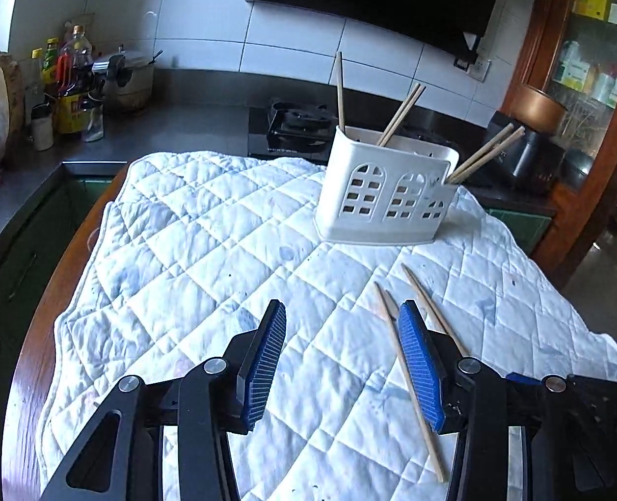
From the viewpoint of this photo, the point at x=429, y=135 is 95.8 centimeters away.
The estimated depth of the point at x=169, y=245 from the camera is 34.2 centimeters.
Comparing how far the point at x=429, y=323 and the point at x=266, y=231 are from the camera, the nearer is the point at x=429, y=323.
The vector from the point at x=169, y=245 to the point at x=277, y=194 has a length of 20.0 centimeters.
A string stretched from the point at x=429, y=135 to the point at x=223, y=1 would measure 86.9 centimeters.
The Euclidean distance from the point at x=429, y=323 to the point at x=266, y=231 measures 23.5 centimeters.
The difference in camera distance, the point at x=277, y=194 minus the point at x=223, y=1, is -24.2 centimeters.
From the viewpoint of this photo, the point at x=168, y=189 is 43.2 centimeters away.
